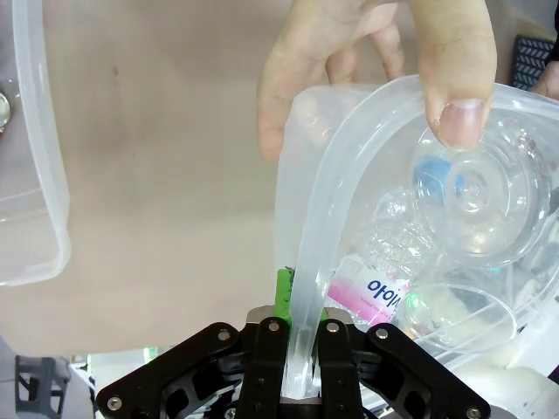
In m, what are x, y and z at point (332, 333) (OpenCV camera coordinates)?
(0.018, 0.042, 0.104)

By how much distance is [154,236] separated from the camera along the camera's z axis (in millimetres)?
373

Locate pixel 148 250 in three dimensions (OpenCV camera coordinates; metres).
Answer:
(-0.169, 0.047, 0.381)

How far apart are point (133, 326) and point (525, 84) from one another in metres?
0.765

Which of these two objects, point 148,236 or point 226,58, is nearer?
point 226,58

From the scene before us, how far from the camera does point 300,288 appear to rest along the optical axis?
4.38 inches

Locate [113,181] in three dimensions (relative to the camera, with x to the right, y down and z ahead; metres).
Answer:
(-0.186, -0.037, 0.319)

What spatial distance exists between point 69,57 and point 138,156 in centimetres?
13.4

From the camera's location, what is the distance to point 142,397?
0.071 meters

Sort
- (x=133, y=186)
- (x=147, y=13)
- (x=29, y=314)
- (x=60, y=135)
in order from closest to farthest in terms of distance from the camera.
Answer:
(x=147, y=13), (x=60, y=135), (x=133, y=186), (x=29, y=314)

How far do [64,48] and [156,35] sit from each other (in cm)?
9.7

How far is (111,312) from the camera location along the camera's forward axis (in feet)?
1.354

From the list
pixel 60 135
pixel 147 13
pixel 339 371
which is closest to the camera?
pixel 339 371

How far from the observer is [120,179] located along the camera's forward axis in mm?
321

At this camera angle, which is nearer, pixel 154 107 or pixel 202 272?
pixel 154 107

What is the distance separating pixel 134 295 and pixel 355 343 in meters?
0.392

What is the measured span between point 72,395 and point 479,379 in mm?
2346

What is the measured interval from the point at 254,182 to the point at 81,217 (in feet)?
0.710

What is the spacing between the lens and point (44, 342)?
1.318 feet

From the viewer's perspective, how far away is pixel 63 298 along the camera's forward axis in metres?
0.373

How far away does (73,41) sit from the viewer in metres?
0.228

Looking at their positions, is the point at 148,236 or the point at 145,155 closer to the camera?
the point at 145,155

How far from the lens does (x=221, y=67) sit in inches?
11.64
